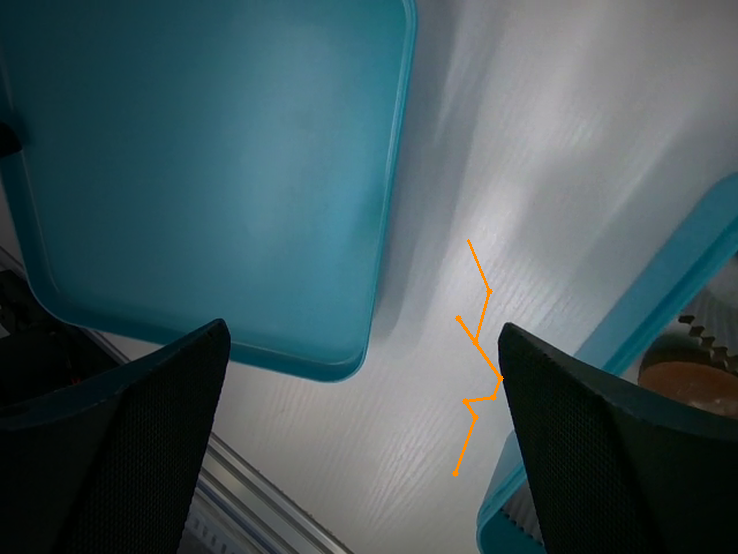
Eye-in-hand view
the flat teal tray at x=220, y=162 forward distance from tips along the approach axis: 92 millimeters
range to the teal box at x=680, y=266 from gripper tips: 101 millimeters
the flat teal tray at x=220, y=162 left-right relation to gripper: left
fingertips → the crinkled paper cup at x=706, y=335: 115 millimeters
